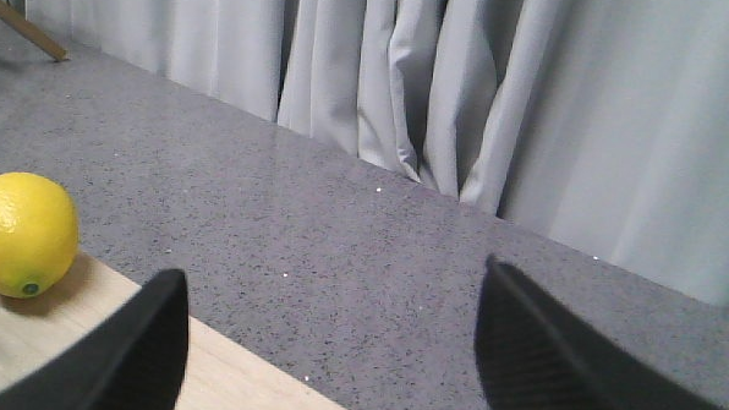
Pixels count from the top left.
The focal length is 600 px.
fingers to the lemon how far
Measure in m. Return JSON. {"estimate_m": 0.302}
